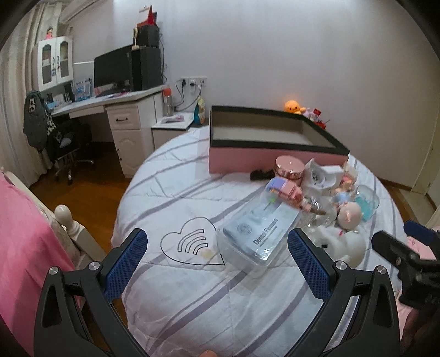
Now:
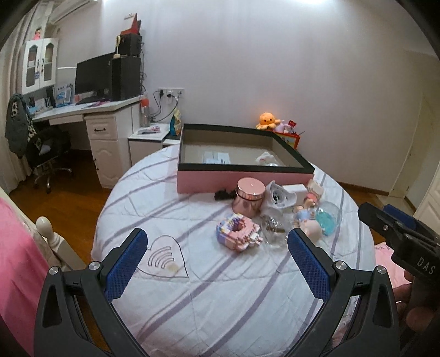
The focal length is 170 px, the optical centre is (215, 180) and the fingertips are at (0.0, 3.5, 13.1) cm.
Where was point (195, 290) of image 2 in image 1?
[233, 280]
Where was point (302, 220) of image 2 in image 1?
[342, 202]
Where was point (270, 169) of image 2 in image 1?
[306, 148]
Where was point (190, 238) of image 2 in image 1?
[225, 220]
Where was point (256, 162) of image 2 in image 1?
[291, 142]
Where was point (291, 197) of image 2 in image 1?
[330, 177]
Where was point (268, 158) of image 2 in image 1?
[301, 140]
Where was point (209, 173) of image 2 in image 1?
[244, 151]
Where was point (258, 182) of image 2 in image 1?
[297, 160]
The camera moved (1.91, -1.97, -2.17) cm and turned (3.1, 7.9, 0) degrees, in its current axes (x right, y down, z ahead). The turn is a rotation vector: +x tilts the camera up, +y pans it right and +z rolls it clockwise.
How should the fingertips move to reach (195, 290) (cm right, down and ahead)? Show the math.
Same point in image 1: (233, 280)
Lens distortion: too large to triangulate
Depth by eye ≈ 15.6 cm
Right of the camera ≈ -2.2 cm
Down from the camera ≈ 12.0 cm
From the fingertips = (right, down, depth) − fingertips = (-2.2, 12.0, 15.6) − (0.0, 3.5, 13.1) = (-2.2, 8.5, 2.5) cm
Between the fingers? no
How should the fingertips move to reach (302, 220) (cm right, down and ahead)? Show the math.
Same point in image 1: (342, 202)
Lens distortion: too large to triangulate
Depth by eye ≈ 24.9 cm
Right of the camera ≈ 14.3 cm
Down from the camera ≈ 6.5 cm
From the fingertips = (right, down, depth) − fingertips = (14.3, 6.5, 24.9) − (0.0, 3.5, 13.1) = (14.3, 3.0, 11.8) cm
Between the fingers? no
